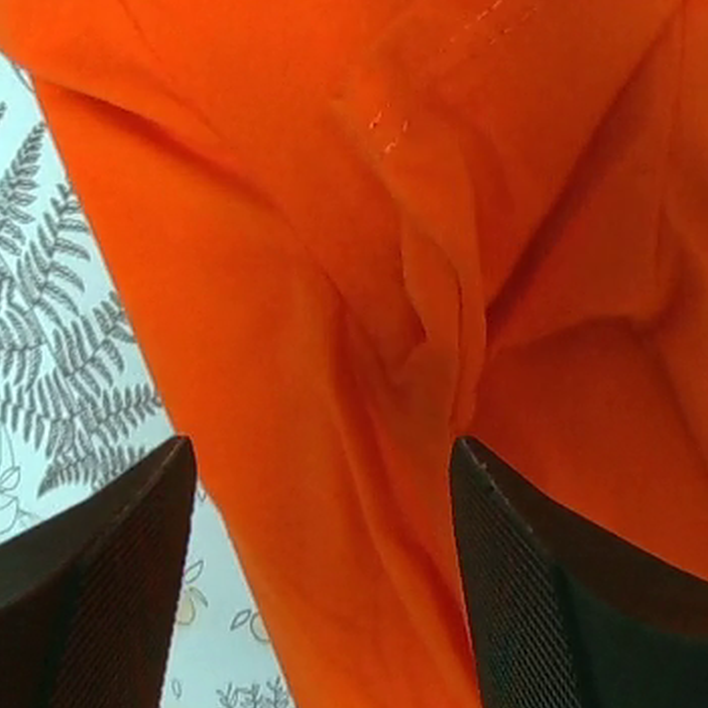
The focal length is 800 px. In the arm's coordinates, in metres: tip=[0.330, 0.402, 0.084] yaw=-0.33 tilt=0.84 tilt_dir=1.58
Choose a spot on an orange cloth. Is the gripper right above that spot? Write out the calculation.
Orange cloth: at (565, 160)
Going straight down, the gripper lands at: (391, 413)
Error right in the picture ≈ 0.039 m
Error up in the picture ≈ 0.059 m
Picture right, in the arm's axes = (cos(yaw), sin(yaw)) = (cos(-0.33), sin(-0.33)) = (0.946, -0.324)
Picture up, in the arm's axes = (-sin(yaw), cos(yaw)) = (0.324, 0.946)
Move = error right × picture right + error up × picture up = 0.039 × (0.946, -0.324) + 0.059 × (0.324, 0.946) = (0.056, 0.043) m
New position = tip + move = (0.330, 0.402) + (0.056, 0.043) = (0.386, 0.445) m
Length of the move = √(0.056² + 0.043²) = 0.071 m
Lined up (within 0.02 m)? 0.071 ≥ 0.02, so no
